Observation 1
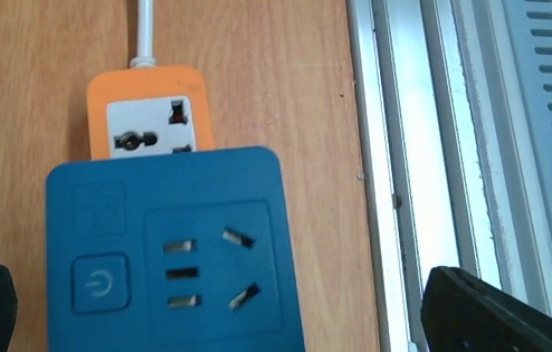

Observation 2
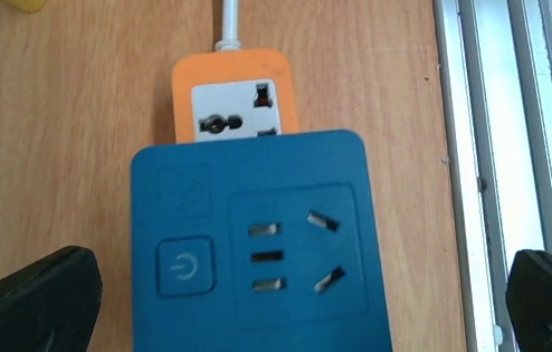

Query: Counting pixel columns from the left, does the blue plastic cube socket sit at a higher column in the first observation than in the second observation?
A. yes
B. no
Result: B
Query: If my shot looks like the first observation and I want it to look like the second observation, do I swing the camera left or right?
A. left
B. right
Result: A
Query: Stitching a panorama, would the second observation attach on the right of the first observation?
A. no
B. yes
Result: A
